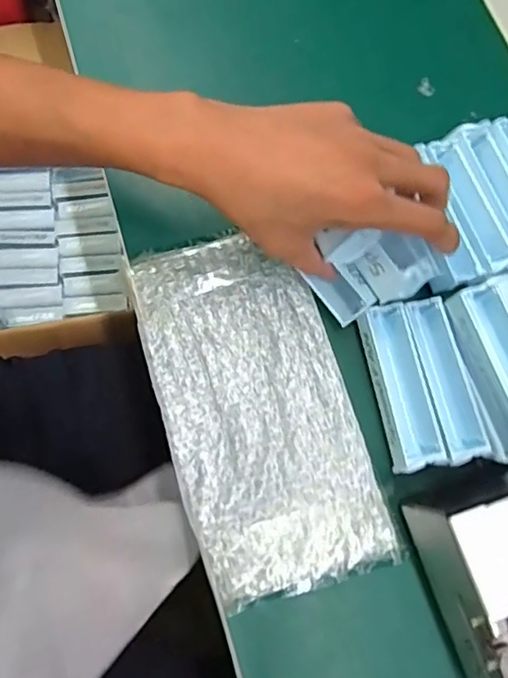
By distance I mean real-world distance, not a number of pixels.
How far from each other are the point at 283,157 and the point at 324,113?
1.80 inches

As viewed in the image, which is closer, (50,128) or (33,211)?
(50,128)

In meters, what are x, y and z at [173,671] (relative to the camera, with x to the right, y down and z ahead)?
(-0.088, 0.339, 0.641)

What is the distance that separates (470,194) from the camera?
40.5 cm

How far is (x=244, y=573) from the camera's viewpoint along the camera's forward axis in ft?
1.196

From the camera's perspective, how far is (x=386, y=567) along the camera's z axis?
375mm

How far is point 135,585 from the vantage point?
1.446ft

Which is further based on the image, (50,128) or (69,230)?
(69,230)

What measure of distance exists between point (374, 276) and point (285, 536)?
172mm

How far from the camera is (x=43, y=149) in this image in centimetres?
33.0

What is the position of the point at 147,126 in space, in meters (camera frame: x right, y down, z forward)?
(-0.060, -0.120, 0.302)

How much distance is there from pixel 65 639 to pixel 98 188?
2.253 feet

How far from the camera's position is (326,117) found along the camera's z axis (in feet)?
1.036

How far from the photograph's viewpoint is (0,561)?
35.6cm

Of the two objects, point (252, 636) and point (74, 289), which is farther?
point (74, 289)

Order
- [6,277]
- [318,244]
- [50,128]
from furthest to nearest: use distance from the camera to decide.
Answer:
[6,277], [318,244], [50,128]

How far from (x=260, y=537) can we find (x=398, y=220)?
208mm

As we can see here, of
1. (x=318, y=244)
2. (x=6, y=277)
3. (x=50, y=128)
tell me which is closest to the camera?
(x=50, y=128)

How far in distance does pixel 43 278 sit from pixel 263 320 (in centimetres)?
59.6

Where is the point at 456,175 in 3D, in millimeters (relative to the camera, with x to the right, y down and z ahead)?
(146, -122, 413)

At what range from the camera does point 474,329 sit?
1.204 ft

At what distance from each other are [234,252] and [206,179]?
10.4 centimetres

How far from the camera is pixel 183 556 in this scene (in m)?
0.449
